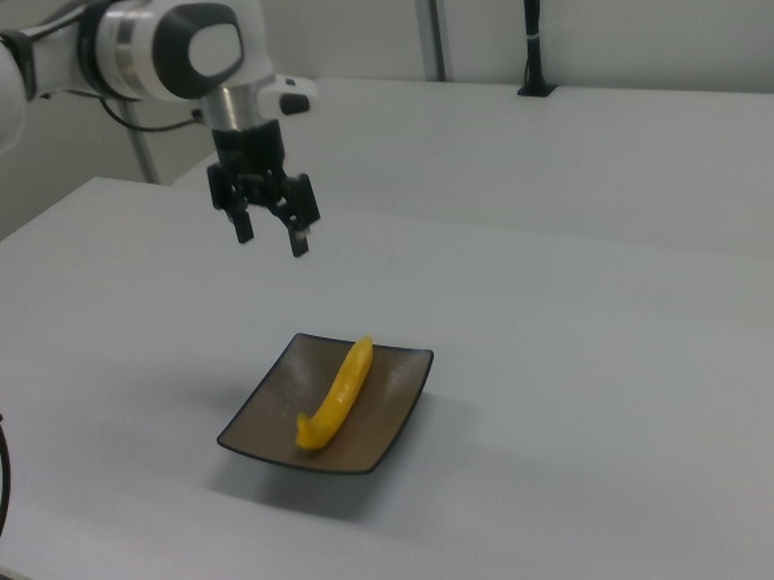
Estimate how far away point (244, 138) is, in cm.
88.9
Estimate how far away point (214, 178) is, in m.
0.98
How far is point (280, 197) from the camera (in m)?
0.95
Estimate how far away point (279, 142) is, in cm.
92.2
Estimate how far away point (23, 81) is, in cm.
61.7
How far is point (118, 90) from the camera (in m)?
0.80
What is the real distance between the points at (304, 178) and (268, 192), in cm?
4.8
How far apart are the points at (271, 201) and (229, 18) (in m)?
0.22
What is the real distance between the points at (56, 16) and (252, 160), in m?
0.24
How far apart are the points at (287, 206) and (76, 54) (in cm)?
27.4
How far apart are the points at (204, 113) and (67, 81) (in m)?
0.14
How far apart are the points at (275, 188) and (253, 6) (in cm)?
20.0
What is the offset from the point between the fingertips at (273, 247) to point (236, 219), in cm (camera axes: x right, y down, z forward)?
-4.6, -3.4, -0.1
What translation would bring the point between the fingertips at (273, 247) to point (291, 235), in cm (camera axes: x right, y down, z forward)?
3.0, -1.3, -4.8
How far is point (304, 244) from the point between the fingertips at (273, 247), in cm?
5.8
